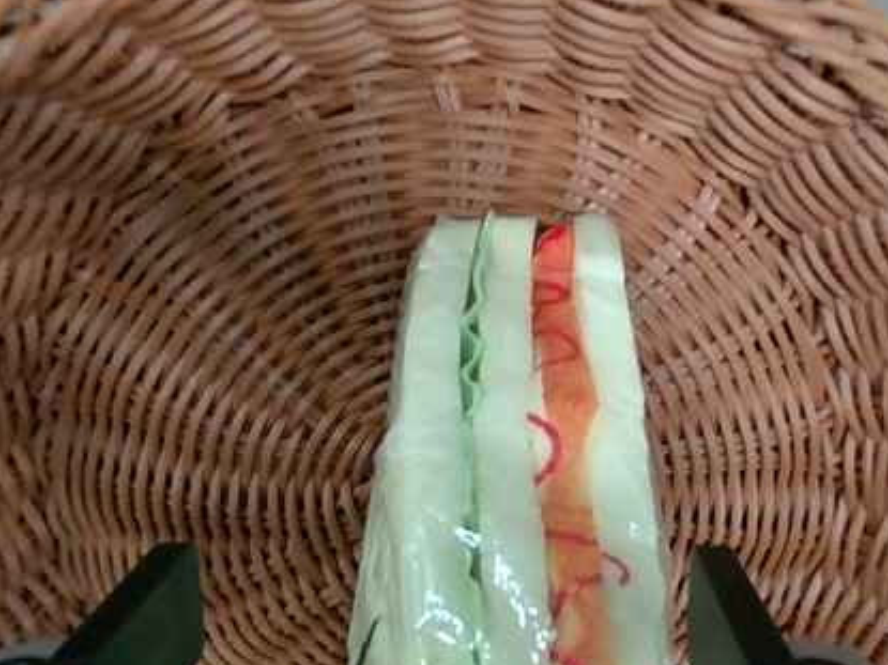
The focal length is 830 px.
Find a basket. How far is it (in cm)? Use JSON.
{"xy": [144, 306], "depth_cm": 21.2}
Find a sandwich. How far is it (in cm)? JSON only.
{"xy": [518, 518], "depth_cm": 15.3}
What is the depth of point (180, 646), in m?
0.141
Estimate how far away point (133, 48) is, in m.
0.171
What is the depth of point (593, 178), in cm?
20.9
